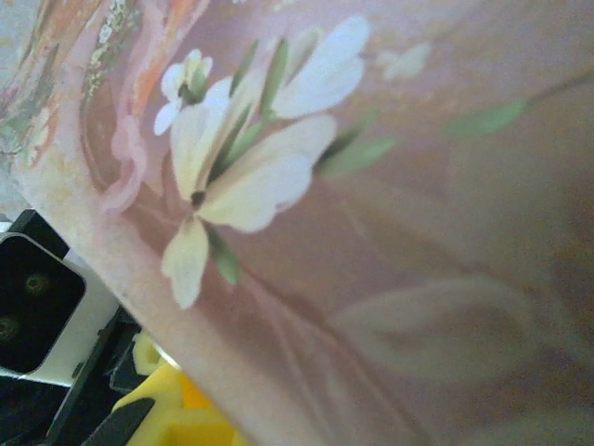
* **which farther pixel (115, 360) or pixel (13, 247):** Pixel (115, 360)
* **which farther pixel (56, 331) or pixel (397, 266):** Pixel (56, 331)
* **which farther pixel (352, 308) or pixel (58, 343):** Pixel (58, 343)
